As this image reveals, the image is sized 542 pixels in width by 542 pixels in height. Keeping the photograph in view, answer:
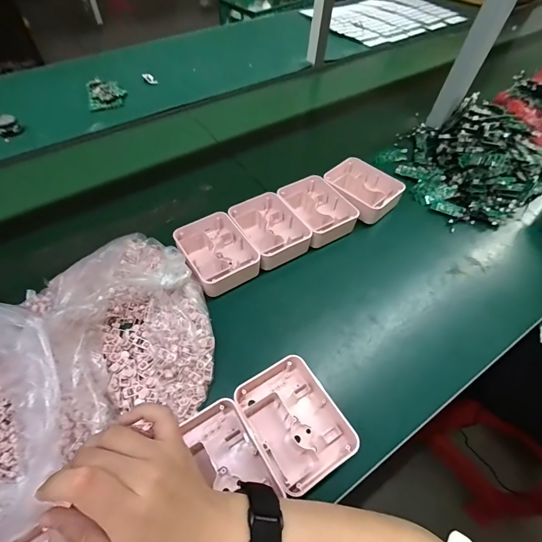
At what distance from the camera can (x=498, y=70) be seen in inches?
59.84

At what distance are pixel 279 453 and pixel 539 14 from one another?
2010 mm

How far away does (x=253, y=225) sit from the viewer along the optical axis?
0.549 m

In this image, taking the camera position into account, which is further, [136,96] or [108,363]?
[136,96]

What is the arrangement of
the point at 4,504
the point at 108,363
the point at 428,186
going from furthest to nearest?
1. the point at 428,186
2. the point at 108,363
3. the point at 4,504

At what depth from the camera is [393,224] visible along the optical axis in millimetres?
588

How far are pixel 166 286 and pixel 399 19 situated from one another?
1257 millimetres

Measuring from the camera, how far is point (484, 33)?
57.9 cm

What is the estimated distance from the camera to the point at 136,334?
1.351 feet

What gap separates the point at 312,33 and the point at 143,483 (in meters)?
1.080

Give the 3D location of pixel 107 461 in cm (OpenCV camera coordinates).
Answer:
(-10.3, 12.0, 17.9)

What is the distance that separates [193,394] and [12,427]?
7.79 inches

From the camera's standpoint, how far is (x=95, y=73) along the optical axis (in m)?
0.826

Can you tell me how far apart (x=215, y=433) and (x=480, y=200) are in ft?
2.013

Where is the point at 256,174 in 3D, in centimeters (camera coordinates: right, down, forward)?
(-3.7, -23.4, 75.6)

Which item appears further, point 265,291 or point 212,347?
point 265,291

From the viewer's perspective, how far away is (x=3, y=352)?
328 mm

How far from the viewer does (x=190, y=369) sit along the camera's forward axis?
379mm

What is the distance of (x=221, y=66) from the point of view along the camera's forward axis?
0.962m

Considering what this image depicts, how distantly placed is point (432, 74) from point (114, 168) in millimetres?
868

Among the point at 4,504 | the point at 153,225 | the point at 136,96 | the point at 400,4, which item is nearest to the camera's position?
the point at 4,504

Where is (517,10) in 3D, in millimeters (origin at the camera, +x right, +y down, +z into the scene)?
(1025, -1085, 1376)

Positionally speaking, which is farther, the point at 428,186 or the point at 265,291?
the point at 428,186
